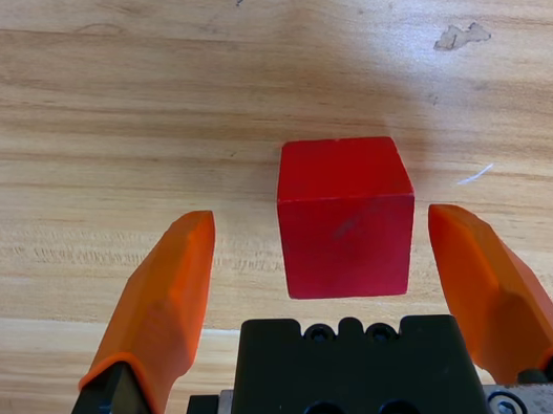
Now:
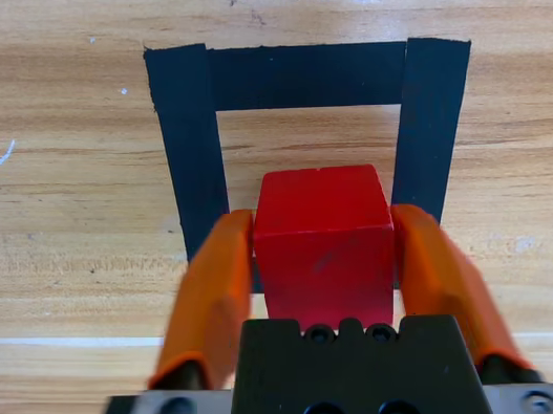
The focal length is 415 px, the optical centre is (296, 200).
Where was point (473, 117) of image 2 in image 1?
out of view
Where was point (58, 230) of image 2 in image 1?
hidden
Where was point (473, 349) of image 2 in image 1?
on the gripper
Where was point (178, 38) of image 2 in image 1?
out of view
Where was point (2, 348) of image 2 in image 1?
hidden
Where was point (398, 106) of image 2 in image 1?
out of view
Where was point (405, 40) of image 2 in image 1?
out of view
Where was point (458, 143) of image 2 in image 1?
out of view
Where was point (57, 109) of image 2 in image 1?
[552, 141]
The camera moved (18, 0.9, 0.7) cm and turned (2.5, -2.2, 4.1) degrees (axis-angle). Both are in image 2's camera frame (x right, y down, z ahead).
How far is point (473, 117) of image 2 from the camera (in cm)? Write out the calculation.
In image 1: out of view, so can't triangulate
Depth ≈ 13.9 cm
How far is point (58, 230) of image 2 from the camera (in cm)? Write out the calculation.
In image 1: hidden, so can't triangulate
Depth ≈ 16.5 cm
